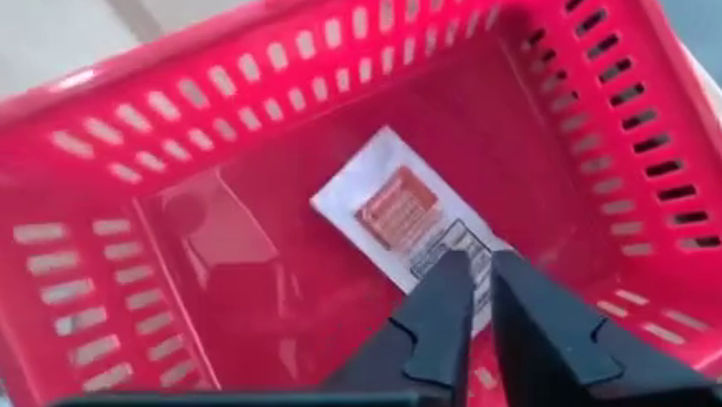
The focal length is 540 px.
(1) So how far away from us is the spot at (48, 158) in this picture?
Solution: About 12.7 cm
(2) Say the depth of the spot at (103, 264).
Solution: About 14.0 cm
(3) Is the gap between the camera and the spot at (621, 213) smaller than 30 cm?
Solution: Yes
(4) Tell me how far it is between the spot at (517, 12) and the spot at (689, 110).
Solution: About 5.9 cm
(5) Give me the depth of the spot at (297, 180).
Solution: About 16.0 cm
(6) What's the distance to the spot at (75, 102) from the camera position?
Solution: About 11.7 cm
